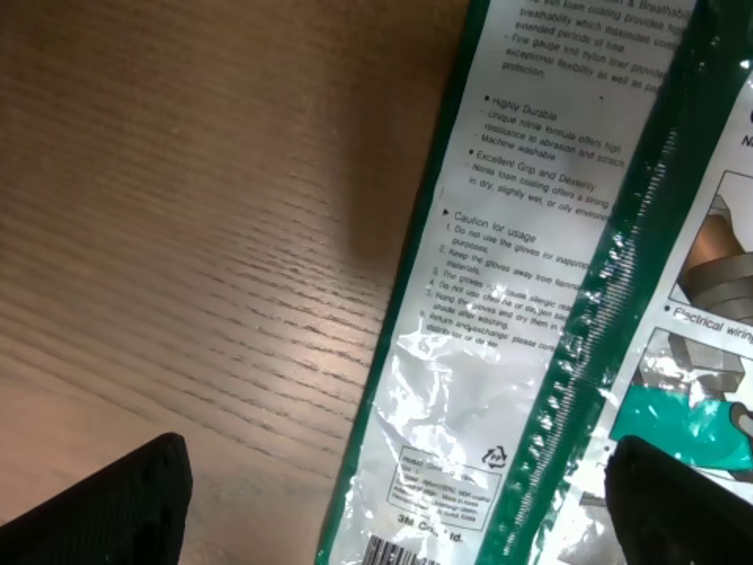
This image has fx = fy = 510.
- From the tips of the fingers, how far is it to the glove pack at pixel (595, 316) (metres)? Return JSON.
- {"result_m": 0.086}
